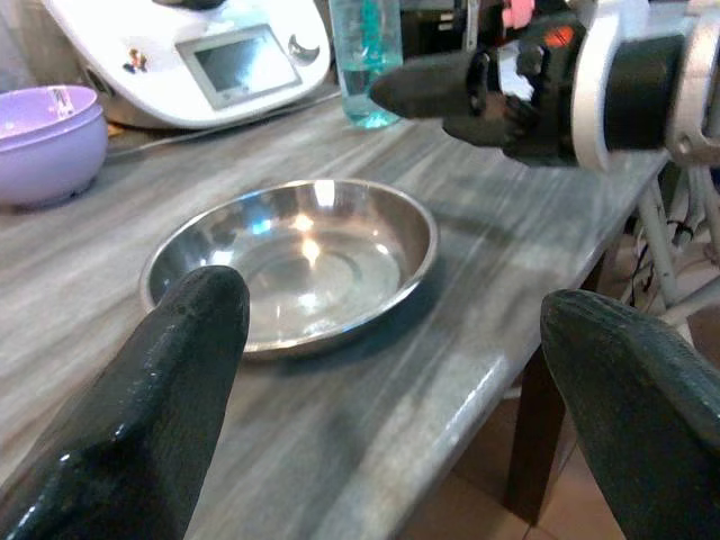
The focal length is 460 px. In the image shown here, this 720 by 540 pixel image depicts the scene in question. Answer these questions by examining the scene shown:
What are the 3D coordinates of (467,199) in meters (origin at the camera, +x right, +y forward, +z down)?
(0.070, 0.315, -0.048)

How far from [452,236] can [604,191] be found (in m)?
0.119

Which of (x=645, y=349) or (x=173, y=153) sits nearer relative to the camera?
(x=645, y=349)

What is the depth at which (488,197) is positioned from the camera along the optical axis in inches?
12.48

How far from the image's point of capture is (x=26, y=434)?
0.189 m

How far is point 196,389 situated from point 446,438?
4.95 inches

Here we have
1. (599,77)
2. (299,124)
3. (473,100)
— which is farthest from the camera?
(299,124)

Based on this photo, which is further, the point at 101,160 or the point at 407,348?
the point at 101,160

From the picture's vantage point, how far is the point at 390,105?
25.7 cm

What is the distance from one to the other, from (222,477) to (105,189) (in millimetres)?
318

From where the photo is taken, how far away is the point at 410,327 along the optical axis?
22.2 cm

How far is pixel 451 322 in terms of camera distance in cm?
22.2

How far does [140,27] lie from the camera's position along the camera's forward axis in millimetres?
467

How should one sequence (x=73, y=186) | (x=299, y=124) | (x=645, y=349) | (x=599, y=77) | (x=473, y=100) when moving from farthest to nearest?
(x=299, y=124), (x=73, y=186), (x=473, y=100), (x=599, y=77), (x=645, y=349)

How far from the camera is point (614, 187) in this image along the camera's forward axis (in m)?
0.315

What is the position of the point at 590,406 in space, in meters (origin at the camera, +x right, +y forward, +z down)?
(0.041, 0.083, 0.025)

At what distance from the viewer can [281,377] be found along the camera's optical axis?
20.3cm

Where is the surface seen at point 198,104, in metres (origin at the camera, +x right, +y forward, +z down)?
(-0.175, 0.478, -0.173)

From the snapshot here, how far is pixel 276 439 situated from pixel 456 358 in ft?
0.275

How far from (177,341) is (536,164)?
220 millimetres

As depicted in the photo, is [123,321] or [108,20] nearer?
[123,321]

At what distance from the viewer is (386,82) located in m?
0.252

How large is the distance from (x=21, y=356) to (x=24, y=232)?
159 mm
